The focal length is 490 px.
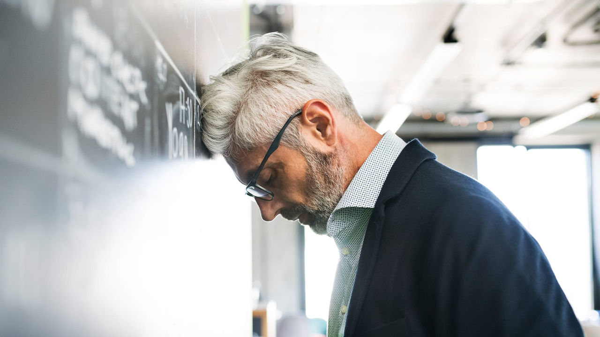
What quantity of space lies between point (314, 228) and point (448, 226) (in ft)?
1.75

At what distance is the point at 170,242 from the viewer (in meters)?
0.76

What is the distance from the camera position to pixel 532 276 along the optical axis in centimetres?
84

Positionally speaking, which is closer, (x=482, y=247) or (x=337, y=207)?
(x=482, y=247)

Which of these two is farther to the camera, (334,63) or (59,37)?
(334,63)

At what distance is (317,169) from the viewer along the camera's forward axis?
3.97 ft

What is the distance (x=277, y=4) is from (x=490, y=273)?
10.5 ft

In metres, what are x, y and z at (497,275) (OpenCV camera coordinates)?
(0.34, 0.19, 0.84)

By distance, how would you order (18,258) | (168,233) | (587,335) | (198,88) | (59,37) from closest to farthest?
(18,258) < (59,37) < (168,233) < (198,88) < (587,335)

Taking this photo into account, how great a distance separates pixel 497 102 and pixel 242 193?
655cm

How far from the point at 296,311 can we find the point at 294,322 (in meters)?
2.53

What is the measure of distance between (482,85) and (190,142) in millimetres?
6352

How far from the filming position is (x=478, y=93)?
705 cm

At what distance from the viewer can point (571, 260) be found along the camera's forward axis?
356 inches

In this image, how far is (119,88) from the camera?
1.62ft

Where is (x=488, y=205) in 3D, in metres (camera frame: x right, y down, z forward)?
(0.35, 0.07, 0.90)

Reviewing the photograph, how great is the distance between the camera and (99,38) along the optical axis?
44 cm

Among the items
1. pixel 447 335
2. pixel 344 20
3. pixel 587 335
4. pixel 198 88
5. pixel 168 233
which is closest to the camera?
pixel 168 233

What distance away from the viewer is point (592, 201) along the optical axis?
904 cm

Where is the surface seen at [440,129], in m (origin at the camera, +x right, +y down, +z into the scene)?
(2.49, -0.69, 8.69)

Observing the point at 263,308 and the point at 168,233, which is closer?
the point at 168,233

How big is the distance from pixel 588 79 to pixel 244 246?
19.7 ft

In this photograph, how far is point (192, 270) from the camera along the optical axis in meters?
0.93
